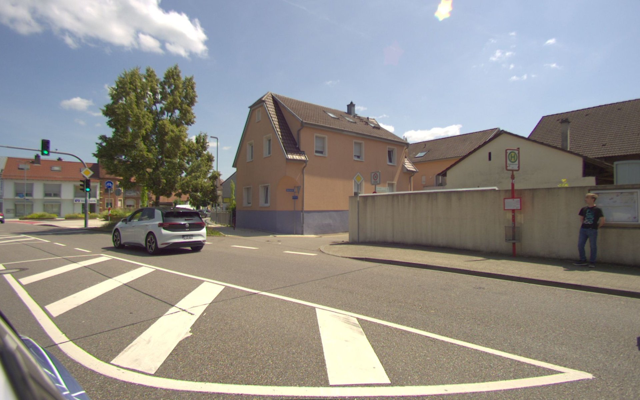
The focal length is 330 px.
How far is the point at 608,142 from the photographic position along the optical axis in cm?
2345

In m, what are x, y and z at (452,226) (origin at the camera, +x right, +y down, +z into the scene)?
(4.60, 0.90, 11.17)

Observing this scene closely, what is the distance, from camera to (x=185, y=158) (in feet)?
69.1

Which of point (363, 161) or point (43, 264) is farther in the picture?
point (363, 161)

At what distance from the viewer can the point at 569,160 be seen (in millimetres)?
15759

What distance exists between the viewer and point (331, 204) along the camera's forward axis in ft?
74.6

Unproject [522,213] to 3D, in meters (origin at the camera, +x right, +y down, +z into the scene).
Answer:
(5.99, 0.41, 9.59)

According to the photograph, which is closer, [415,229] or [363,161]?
[415,229]

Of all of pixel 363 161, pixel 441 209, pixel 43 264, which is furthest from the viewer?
pixel 363 161

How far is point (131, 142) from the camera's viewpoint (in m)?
20.4

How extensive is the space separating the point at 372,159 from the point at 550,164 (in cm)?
1161

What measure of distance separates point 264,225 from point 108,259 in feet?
42.5

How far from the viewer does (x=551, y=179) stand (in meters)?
16.3

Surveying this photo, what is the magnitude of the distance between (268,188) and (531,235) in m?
16.5

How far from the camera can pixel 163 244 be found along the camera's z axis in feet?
33.1

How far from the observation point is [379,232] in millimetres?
13512

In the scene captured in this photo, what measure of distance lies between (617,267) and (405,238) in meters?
5.99

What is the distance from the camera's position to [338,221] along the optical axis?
23067 millimetres

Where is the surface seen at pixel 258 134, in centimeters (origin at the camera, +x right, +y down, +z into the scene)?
(-403, -445, 2360)

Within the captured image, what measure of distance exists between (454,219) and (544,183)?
8.70 metres

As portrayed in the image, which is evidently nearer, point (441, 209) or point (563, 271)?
point (563, 271)

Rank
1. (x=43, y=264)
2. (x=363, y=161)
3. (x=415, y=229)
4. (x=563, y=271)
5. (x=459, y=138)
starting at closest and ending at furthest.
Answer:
(x=563, y=271) → (x=43, y=264) → (x=415, y=229) → (x=363, y=161) → (x=459, y=138)

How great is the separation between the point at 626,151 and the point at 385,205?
19.7 m
